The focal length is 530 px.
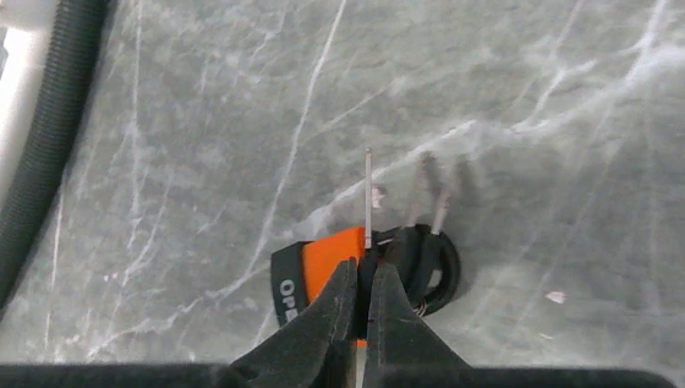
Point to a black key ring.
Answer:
(431, 264)

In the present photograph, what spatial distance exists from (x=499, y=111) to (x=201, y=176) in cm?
16.2

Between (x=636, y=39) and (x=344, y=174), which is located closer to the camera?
(x=636, y=39)

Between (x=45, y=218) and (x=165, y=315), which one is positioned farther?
(x=45, y=218)

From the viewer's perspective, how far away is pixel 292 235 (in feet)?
0.77

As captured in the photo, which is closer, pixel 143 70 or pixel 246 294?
pixel 246 294

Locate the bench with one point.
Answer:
(619, 284)

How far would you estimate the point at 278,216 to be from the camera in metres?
0.24

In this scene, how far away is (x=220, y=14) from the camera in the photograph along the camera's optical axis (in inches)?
10.71

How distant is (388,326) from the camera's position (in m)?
0.10

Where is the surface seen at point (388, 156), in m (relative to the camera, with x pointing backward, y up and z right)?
(-0.203, 0.014, 0.018)

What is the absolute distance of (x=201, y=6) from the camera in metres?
0.28

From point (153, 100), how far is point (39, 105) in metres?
0.10

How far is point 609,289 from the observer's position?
0.15 metres

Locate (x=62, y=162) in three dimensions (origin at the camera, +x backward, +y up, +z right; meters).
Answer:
(-0.367, 0.021, -0.184)

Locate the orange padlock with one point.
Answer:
[316,274]

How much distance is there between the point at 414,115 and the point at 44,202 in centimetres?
29.4

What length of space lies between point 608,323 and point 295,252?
11.1 centimetres

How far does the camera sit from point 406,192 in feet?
0.65

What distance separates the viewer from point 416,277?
17.3cm
